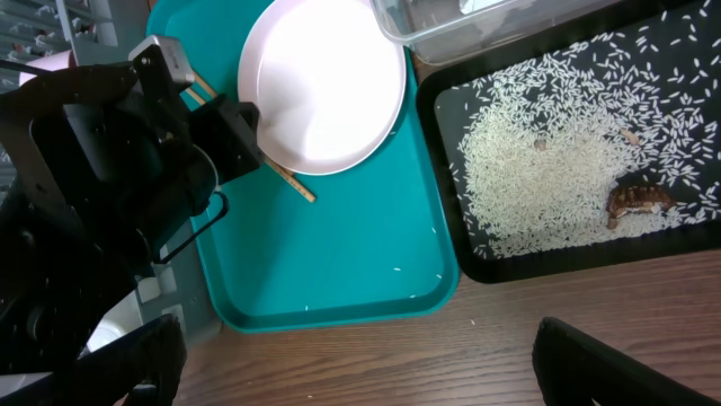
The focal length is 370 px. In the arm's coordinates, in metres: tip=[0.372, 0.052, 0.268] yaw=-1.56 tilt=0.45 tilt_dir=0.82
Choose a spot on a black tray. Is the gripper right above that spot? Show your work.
Black tray: pixel (690, 238)
Spot straight below the gripper: (450, 206)
Offset right in the picture: about 0.181 m
Offset up in the picture: about -0.016 m
Picture right, in the arm's axes = (cos(yaw), sin(yaw)) = (cos(-1.56), sin(-1.56)) = (0.011, -1.000)
Picture up, in the arm's axes = (-sin(yaw), cos(yaw)) = (1.000, 0.011)
Move = offset right * picture right + offset up * picture up = 0.181 * (0.011, -1.000) + (-0.016) * (1.000, 0.011) = (-0.014, -0.181) m
New position = tip + move = (0.372, 0.052) + (-0.014, -0.181) = (0.358, -0.129) m
Length of the move = sqrt((-0.014)^2 + (-0.181)^2) = 0.182 m
Lined up (within 0.02 m)? 0.182 >= 0.02, so no
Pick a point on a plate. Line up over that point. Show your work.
Plate: pixel (321, 71)
Spot straight below the gripper: (450, 206)
Offset right in the picture: about -0.136 m
Offset up in the picture: about 0.131 m
Picture right, in the arm's axes = (cos(yaw), sin(yaw)) = (cos(-1.56), sin(-1.56)) = (0.011, -1.000)
Picture up, in the arm's axes = (-sin(yaw), cos(yaw)) = (1.000, 0.011)
Move = offset right * picture right + offset up * picture up = -0.136 * (0.011, -1.000) + 0.131 * (1.000, 0.011) = (0.130, 0.137) m
New position = tip + move = (0.372, 0.052) + (0.130, 0.137) = (0.502, 0.189) m
Length of the move = sqrt(0.130^2 + 0.137^2) = 0.189 m
Lined up to begin with (within 0.02 m)? 0.189 >= 0.02, so no
